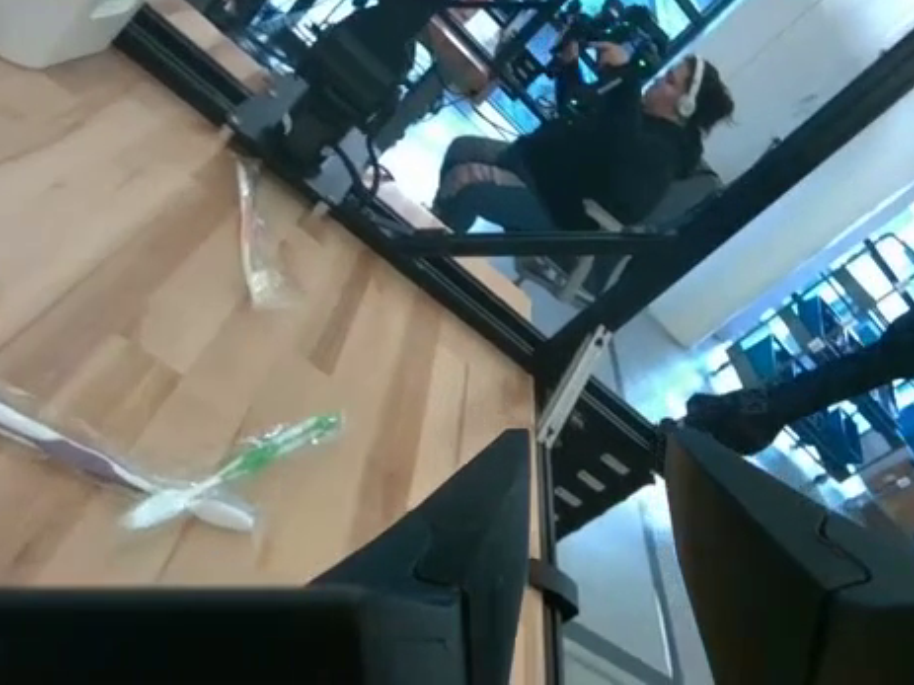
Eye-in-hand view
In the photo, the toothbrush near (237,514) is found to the left of the gripper.
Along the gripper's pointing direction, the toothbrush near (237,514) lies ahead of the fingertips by 21 cm.
